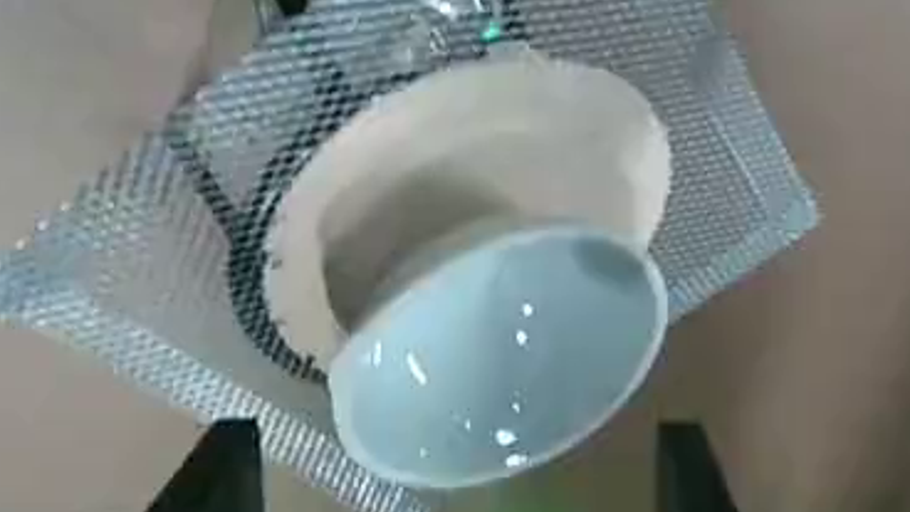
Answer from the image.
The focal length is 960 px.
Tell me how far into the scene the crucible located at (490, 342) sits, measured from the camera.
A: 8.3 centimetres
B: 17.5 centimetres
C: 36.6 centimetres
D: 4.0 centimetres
B
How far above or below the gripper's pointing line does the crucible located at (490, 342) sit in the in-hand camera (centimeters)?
1.2 centimetres up
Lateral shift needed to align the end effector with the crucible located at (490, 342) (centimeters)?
0.4 centimetres to the right
